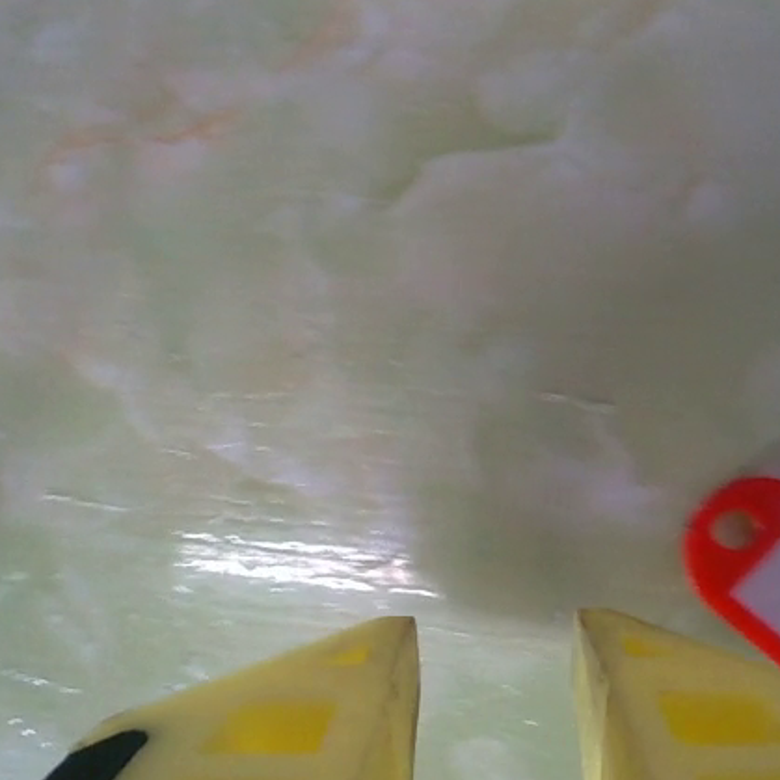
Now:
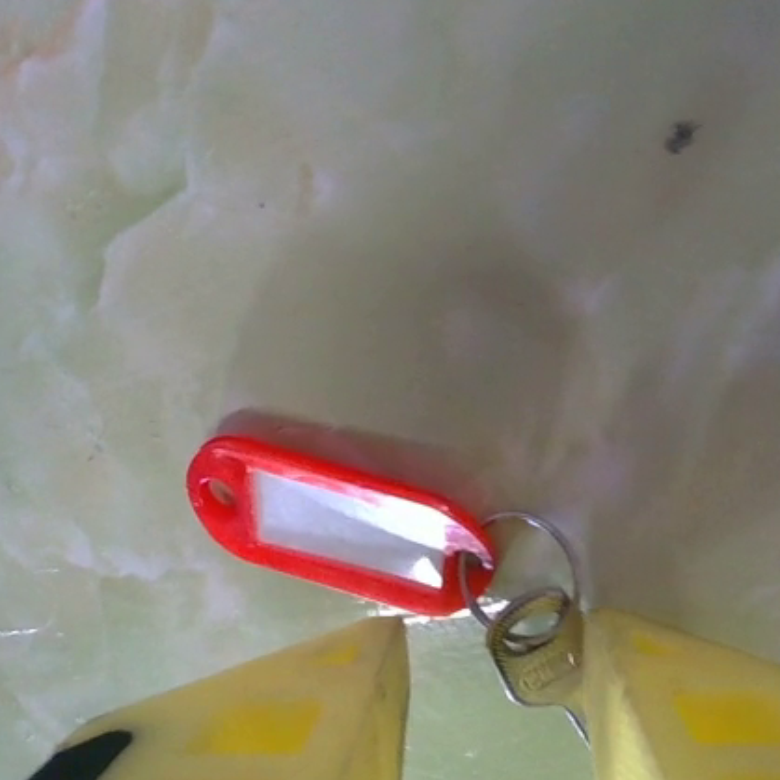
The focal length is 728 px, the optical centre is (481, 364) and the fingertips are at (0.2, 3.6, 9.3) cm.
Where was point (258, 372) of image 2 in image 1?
[545, 336]
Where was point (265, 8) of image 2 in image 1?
[725, 22]
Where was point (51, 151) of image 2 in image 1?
[412, 45]
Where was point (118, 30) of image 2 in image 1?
out of view
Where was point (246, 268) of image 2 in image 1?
[585, 239]
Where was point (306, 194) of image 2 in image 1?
[684, 198]
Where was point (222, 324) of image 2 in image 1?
[532, 280]
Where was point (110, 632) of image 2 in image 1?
[225, 536]
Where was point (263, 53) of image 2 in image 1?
[703, 59]
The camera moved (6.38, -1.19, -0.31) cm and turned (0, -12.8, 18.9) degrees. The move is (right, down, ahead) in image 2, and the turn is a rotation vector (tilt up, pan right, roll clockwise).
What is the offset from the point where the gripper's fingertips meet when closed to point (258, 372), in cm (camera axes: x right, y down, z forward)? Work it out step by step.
In image 1: (545, 336)
Lens distortion: small
Without the rotation = (545, 336) rotated by (0, 12.8, -18.9) degrees = (699, 287)
Disparity in x = 699 − 258 = 441 px
Pixels from centre = 699 − 481 = 218 px
Depth = (focal length × move right − pixels from centre × move ahead) / disparity = (728 × 6.38 − 218 × (-0.31)) / 441 = (4644.64 − (-67.58)) / 441 = 4712.22 / 441 = 10.7 cm
Right of the camera = (x − centre x) × depth / focal length = (258 − 481) × 10.7 / 728 = -3.3 cm
Down from the camera = (y − centre y) × depth / focal length = (372 − 364) × 10.7 / 728 = 0.1 cm
Offset = (right, down, depth) − fingertips = (-3.3, 0.1, 10.7) − (0.2, 3.6, 9.3) = (-3.5, -3.5, 1.4) cm
Between the fingers? no
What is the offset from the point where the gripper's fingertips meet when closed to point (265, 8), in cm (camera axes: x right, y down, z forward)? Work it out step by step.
In image 1: (725, 22)
Lens distortion: small
Without the rotation = (725, 22) rotated by (0, 12.8, -18.9) degrees = (778, -102)
Disparity in x = 778 − 265 = 513 px
Pixels from centre = 778 − 481 = 297 px
Depth = (focal length × move right − pixels from centre × move ahead) / disparity = (728 × 6.38 − 297 × (-0.31)) / 513 = (4644.64 − (-92.07)) / 513 = 4736.71 / 513 = 9.2 cm
Right of the camera = (x − centre x) × depth / focal length = (265 − 481) × 9.2 / 728 = -2.7 cm
Down from the camera = (y − centre y) × depth / focal length = (8 − 364) × 9.2 / 728 = -4.5 cm
Offset = (right, down, depth) − fingertips = (-2.7, -4.5, 9.2) − (0.2, 3.6, 9.3) = (-2.9, -8.1, -0.1) cm
Between the fingers? no
